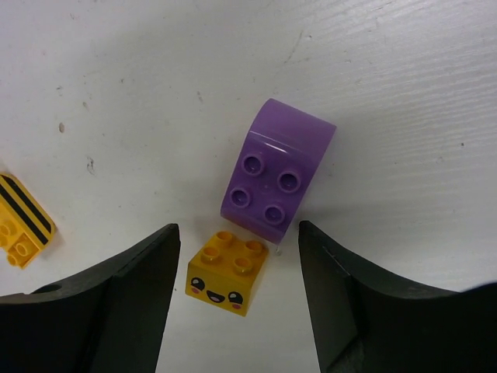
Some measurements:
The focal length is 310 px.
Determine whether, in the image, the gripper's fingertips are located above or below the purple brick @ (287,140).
Below.
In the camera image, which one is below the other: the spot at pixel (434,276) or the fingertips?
The spot at pixel (434,276).
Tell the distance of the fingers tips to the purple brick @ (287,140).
Approximately 0.051m.
